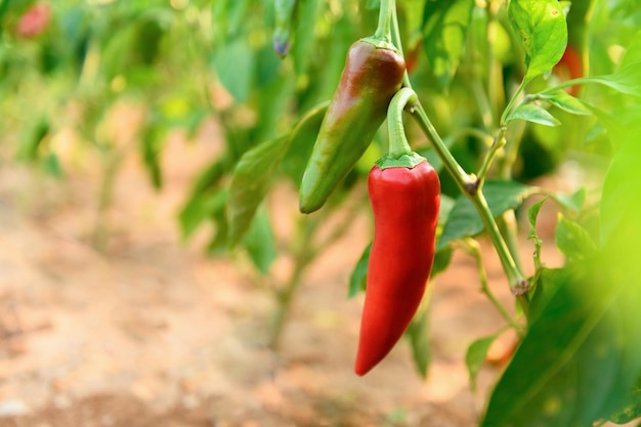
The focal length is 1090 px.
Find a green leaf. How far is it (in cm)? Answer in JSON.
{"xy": [252, 184], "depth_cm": 60.7}
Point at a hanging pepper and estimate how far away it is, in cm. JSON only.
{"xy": [397, 243], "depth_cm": 51.0}
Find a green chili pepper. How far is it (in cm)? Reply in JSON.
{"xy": [352, 118], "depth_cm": 50.1}
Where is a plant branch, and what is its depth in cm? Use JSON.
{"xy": [477, 202], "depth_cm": 52.3}
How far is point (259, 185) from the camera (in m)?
0.61
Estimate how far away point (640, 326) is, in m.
0.43
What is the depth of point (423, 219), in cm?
50.5
